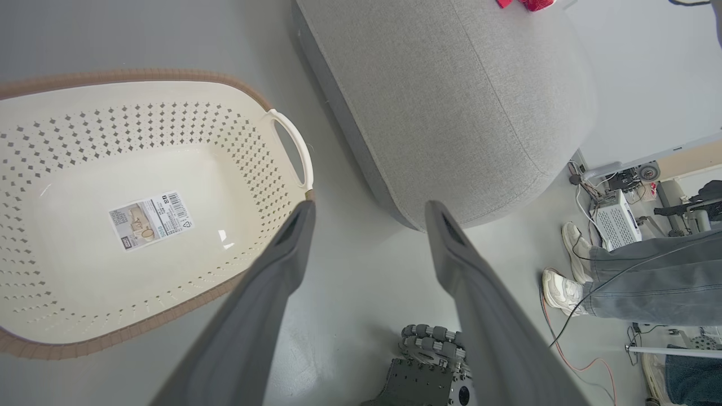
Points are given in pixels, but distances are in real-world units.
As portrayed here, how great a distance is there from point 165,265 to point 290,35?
0.452 meters

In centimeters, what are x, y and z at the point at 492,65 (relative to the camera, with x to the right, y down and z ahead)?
(15.7, -15.3, 32.8)

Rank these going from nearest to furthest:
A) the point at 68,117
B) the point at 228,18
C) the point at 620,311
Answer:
the point at 68,117 → the point at 228,18 → the point at 620,311

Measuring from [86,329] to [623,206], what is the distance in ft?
5.741

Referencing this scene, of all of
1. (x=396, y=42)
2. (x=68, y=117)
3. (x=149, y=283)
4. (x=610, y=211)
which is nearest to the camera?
(x=68, y=117)

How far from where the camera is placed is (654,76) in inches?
39.08

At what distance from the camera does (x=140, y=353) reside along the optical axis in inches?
10.64

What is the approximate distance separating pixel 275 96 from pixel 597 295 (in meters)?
1.035

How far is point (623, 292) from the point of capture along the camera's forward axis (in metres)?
0.770

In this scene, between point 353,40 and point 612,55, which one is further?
point 612,55

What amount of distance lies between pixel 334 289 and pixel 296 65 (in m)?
0.406

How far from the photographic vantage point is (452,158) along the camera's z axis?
0.356 meters

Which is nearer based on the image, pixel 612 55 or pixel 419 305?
pixel 419 305

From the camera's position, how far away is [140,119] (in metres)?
0.285

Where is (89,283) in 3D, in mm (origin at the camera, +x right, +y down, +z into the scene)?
(-270, 89, 268)

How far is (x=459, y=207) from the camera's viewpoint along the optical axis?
0.383 metres

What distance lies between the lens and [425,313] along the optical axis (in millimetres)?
524

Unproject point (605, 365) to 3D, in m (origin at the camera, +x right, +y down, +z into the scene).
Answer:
(0.910, 0.636, 0.985)

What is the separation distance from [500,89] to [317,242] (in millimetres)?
323

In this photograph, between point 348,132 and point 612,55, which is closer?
point 348,132

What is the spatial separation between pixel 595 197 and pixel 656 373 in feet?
2.850

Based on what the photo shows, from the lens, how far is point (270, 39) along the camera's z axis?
1.644 ft

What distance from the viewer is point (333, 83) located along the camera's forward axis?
1.448 ft
